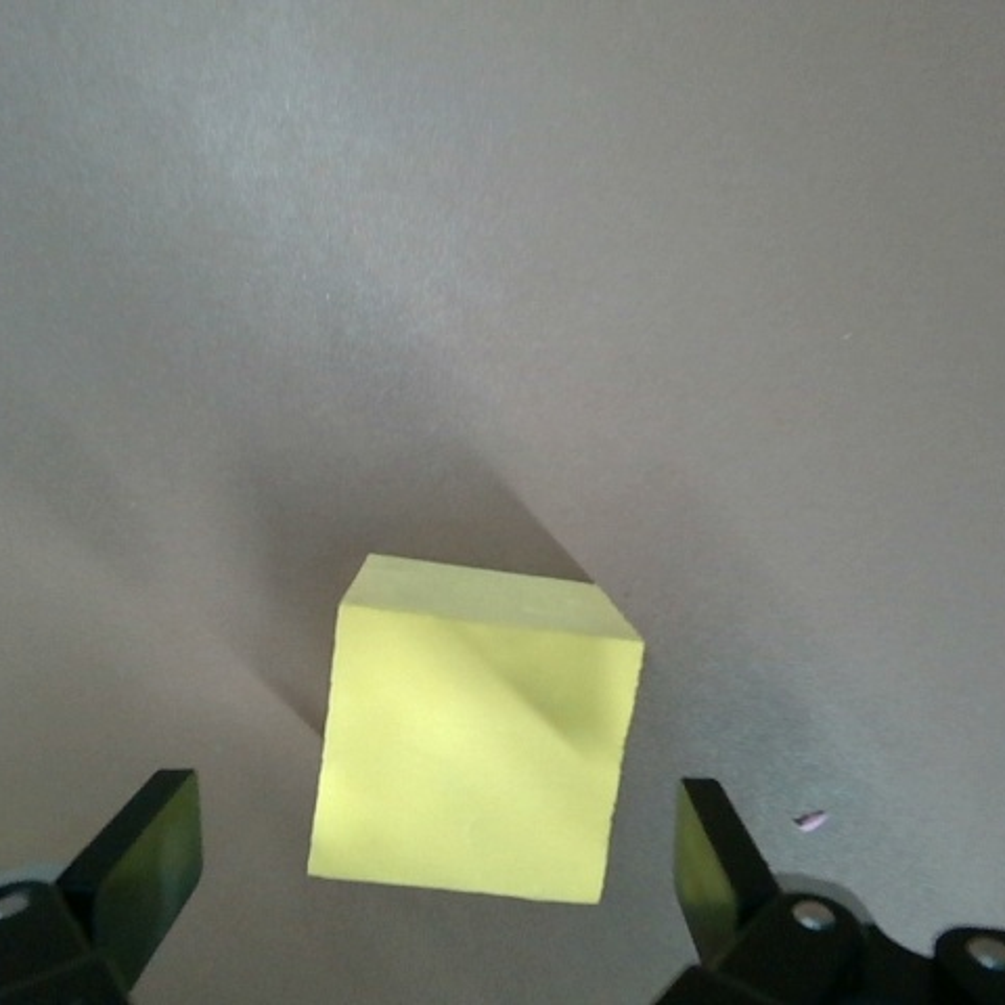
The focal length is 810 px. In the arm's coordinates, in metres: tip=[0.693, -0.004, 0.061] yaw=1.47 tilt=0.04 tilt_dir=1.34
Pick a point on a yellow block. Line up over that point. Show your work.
Yellow block: pixel (480, 685)
Where the gripper would land: (439, 804)
Offset right in the image ≈ 0.009 m
Offset up in the image ≈ 0.025 m
Image right, in the arm's axes = (cos(yaw), sin(yaw)) = (cos(1.47), sin(1.47)) = (0.101, 0.995)
Image up, in the arm's axes = (-sin(yaw), cos(yaw)) = (-0.995, 0.101)
Move = offset right × image right + offset up × image up = 0.009 × (0.101, 0.995) + 0.025 × (-0.995, 0.101) = (-0.024, 0.011) m
Target = tip + move = (0.693, -0.004) + (-0.024, 0.011) = (0.669, 0.007) m
Distance to move = √((-0.024)² + 0.011²) = 0.026 m
Lined up to begin with (within 0.02 m)? 0.026 ≥ 0.02, so no
